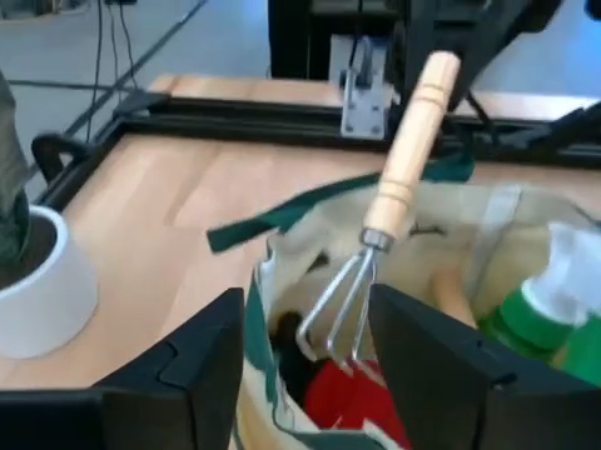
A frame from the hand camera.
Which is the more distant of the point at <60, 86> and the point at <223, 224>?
the point at <60, 86>
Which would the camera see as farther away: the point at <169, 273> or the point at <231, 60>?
the point at <231, 60>
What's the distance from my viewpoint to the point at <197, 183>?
17.4 inches
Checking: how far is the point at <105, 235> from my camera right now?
15.0 inches
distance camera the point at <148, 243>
14.8 inches
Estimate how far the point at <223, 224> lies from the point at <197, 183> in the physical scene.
2.9 inches
